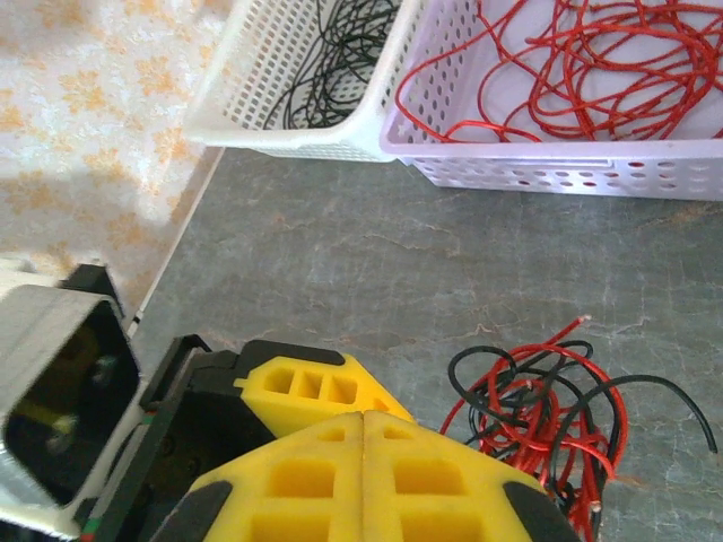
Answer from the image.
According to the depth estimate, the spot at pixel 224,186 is 58 cm from the camera.
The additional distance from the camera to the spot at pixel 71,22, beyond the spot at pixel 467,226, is 15 cm.
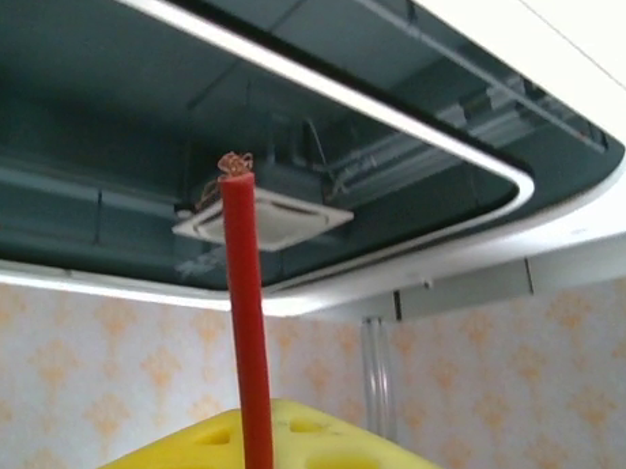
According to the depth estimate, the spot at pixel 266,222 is 357 cm from the camera.
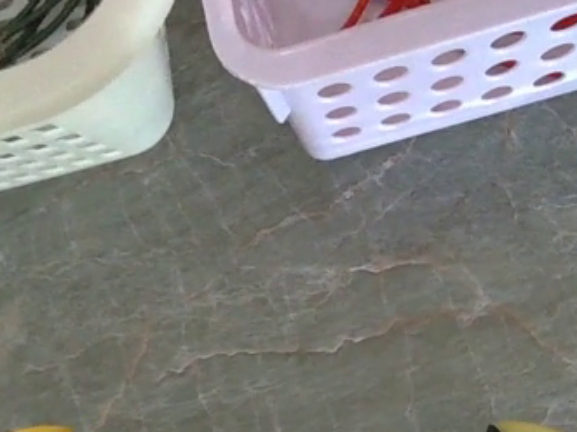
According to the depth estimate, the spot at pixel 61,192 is 24 cm from the camera.
